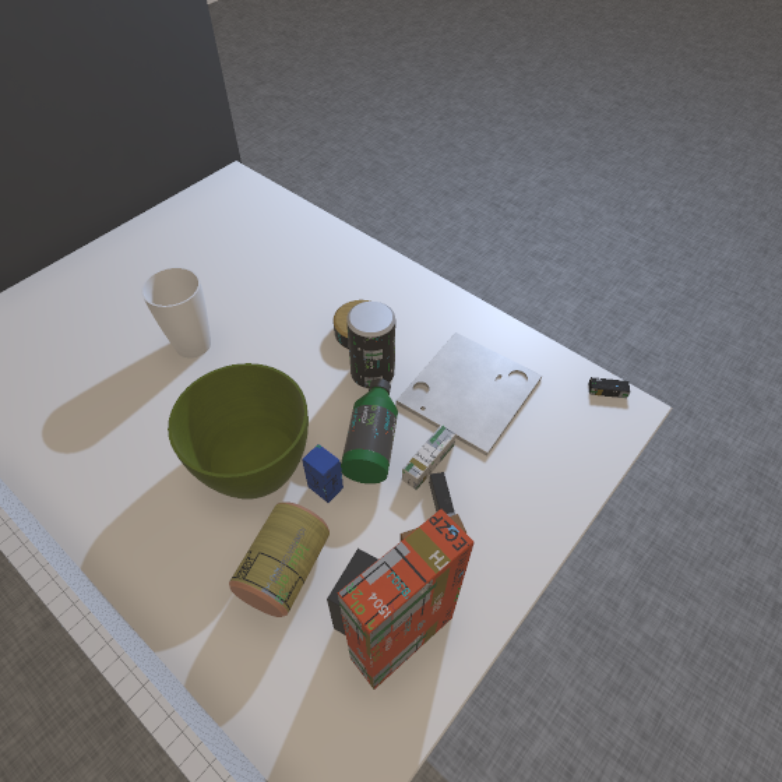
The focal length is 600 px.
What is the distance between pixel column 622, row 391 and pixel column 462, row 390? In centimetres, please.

22.9 centimeters

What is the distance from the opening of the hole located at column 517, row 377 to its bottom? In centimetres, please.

0.4 centimeters

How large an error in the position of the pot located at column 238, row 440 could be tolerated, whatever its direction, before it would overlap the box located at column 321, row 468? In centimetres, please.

0.6 centimeters

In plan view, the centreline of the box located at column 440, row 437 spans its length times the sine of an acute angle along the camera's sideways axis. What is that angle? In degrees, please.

38°

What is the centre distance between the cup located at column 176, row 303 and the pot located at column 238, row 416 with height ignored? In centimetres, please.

23.9 centimeters

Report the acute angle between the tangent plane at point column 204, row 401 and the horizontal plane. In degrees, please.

80°

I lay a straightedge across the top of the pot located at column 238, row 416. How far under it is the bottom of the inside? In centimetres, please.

10.1 centimeters

